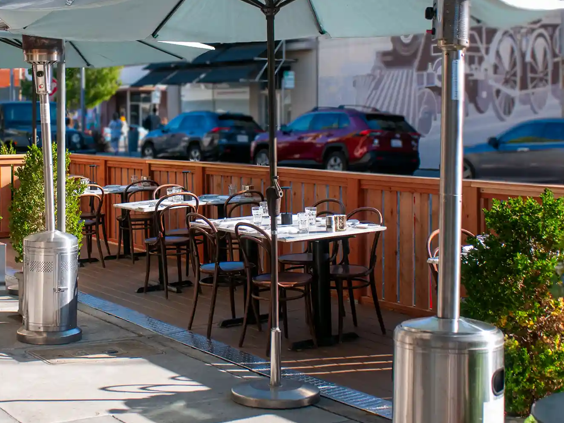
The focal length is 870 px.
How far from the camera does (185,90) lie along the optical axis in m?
40.1

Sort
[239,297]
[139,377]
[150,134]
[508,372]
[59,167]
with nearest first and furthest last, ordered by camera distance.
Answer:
[508,372], [139,377], [59,167], [239,297], [150,134]

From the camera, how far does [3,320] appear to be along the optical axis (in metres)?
7.83

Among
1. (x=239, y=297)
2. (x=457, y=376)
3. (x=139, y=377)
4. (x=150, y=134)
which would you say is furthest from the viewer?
(x=150, y=134)

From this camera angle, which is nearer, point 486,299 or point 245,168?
point 486,299

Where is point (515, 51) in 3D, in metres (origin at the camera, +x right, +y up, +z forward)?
(6.20, 4.26, 23.32)

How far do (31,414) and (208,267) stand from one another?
264 cm

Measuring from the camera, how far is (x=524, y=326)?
4.86m

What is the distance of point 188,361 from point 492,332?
3043 millimetres

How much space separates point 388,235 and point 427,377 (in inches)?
176

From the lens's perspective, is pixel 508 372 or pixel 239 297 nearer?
pixel 508 372

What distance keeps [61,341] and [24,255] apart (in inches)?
29.8

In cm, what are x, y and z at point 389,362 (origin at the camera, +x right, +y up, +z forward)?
(81, -114, 659)

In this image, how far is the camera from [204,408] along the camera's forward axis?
5.37m

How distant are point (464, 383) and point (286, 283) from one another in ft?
10.0

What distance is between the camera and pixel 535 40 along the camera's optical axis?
74.8ft

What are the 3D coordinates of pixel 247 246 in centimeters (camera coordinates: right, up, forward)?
(-29, -29, 728)

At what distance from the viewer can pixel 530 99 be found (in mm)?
23042

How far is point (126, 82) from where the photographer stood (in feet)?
156

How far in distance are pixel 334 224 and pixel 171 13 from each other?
2171 mm

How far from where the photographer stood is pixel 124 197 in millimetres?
11394

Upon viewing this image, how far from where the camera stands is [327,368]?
21.1ft
